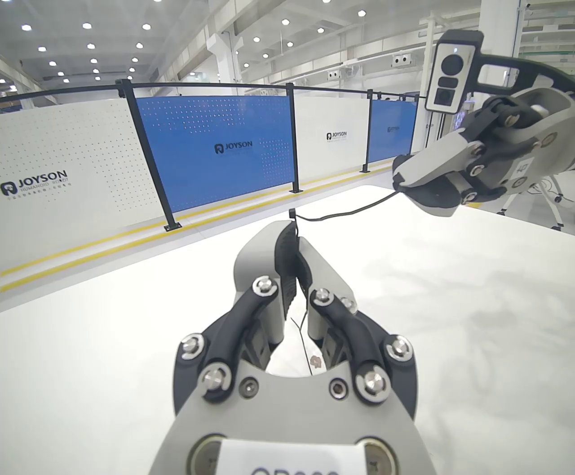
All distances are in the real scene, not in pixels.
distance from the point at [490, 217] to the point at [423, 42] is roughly 5.74 m
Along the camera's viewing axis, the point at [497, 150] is 0.15 m out.
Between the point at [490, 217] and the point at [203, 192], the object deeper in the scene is the point at [203, 192].
